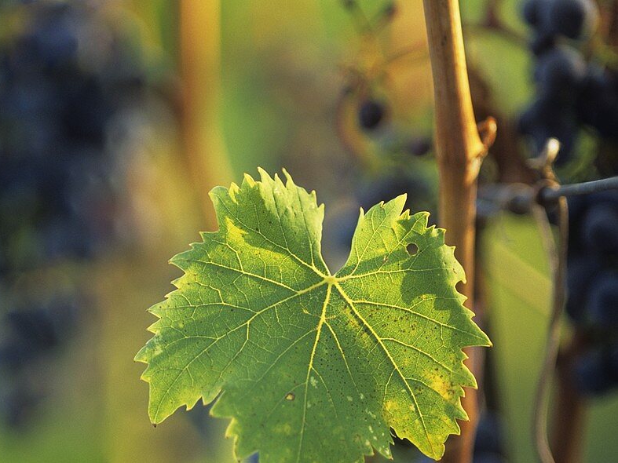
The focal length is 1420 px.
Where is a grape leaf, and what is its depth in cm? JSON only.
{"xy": [315, 335], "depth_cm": 43.3}
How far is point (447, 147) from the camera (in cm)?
43.5
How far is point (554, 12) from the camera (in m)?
0.537
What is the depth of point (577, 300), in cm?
55.1
